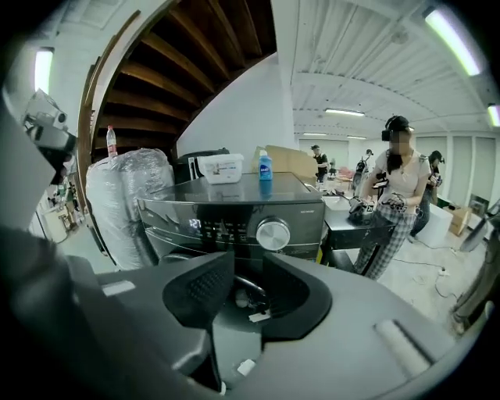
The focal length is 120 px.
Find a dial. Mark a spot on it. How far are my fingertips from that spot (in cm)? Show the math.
Where the fingertips would meet: pixel (243, 251), depth: about 10.7 cm
Dial: pixel (272, 233), depth: about 20.8 cm
Forward = object depth - fingertip depth = 20.8 - 10.7 = 10.1 cm
Right of the fingertips: about 4.7 cm
Down from the fingertips: about 1.6 cm
Total distance = sqrt(forward^2 + right^2 + down^2) = sqrt(10.1^2 + 4.7^2 + 1.6^2) = 11.3 cm
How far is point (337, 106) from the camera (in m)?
2.552
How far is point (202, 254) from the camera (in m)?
0.278
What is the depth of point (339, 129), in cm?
414.5
